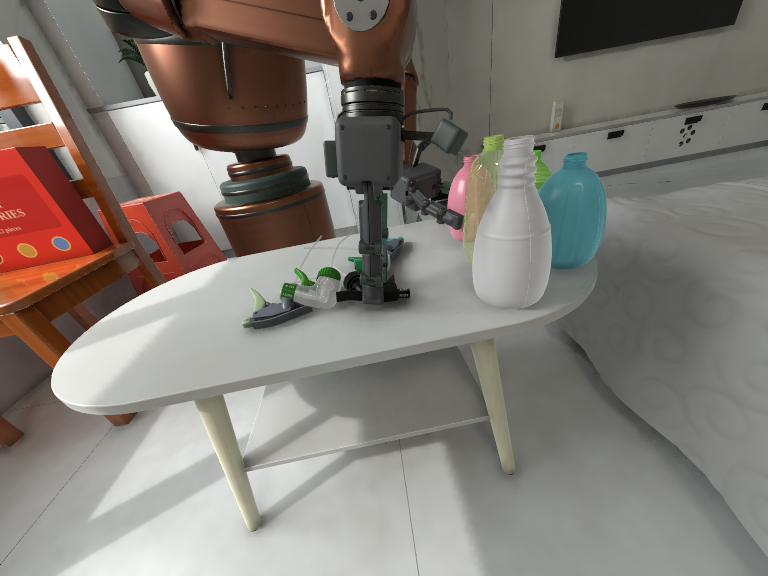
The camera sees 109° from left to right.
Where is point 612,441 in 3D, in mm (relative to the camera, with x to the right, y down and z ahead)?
(453, 304, 549)

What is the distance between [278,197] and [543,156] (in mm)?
1967

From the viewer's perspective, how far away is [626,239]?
1.727ft

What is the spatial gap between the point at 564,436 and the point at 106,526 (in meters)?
0.955

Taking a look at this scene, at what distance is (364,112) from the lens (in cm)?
25.7

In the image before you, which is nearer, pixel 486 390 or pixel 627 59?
pixel 486 390

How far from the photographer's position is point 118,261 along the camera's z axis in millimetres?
855

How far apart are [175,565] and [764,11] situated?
4053mm

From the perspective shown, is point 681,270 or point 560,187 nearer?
point 560,187

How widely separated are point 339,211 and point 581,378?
4.938 feet

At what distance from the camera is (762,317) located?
34.5 cm

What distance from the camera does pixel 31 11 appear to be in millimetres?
1215

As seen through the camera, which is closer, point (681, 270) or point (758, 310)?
point (758, 310)

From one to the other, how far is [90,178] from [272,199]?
21.01 inches

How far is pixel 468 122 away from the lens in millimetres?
2054

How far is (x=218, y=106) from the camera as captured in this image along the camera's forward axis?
0.686 metres

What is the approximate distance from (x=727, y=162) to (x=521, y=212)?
2.928m

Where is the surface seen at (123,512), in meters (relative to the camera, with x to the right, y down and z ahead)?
(-0.548, 0.472, 0.583)

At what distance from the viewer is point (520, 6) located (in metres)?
1.761

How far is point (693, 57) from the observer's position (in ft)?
6.513

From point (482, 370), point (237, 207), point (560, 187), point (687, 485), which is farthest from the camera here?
point (237, 207)

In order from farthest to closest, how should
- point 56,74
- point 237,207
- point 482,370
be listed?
point 56,74, point 237,207, point 482,370

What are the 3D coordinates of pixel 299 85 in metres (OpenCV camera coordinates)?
(-0.241, -0.577, 0.790)
